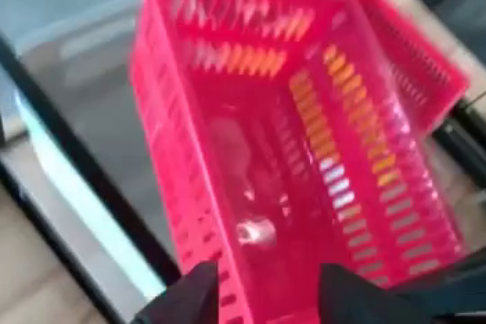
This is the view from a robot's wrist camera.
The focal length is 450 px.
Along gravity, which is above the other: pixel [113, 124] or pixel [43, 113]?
pixel [43, 113]
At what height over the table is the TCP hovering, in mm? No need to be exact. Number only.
270
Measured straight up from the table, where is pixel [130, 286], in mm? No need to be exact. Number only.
47
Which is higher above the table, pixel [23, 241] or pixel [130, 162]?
pixel [130, 162]
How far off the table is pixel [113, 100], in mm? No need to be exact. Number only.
75
